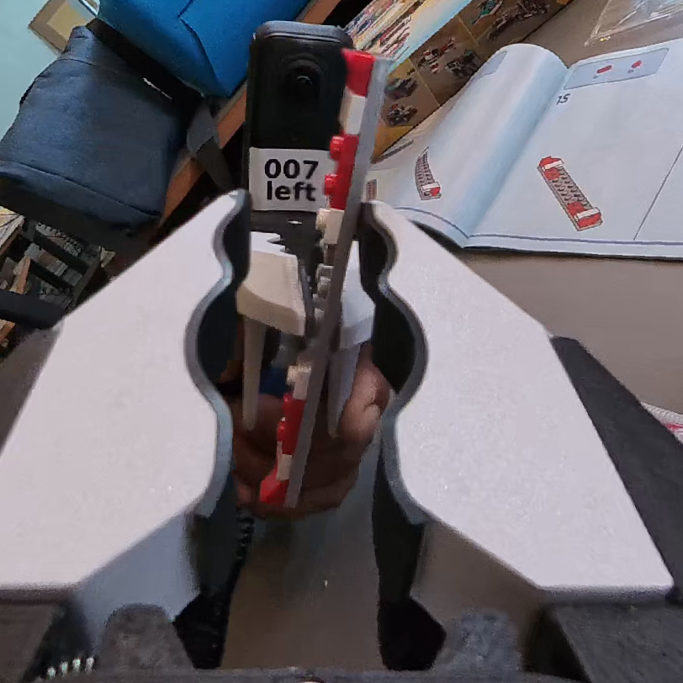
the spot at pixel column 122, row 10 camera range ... 106.1 centimeters.
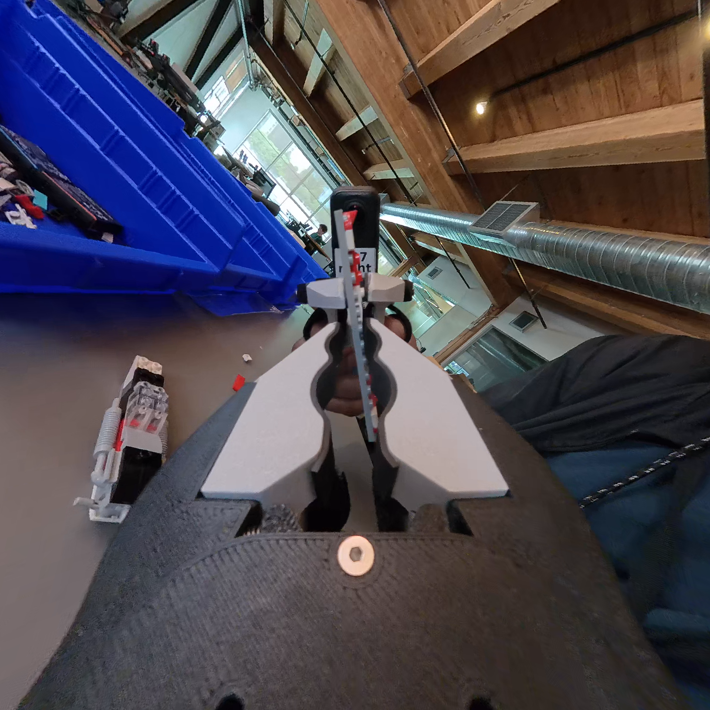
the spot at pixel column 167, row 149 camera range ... 28.2 centimeters.
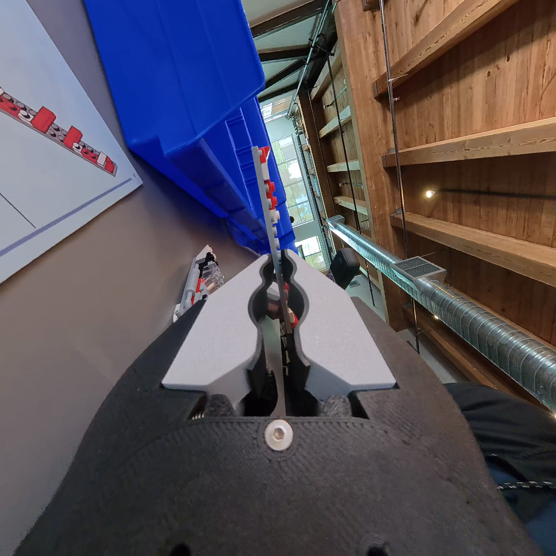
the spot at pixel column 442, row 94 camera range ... 315.4 centimeters.
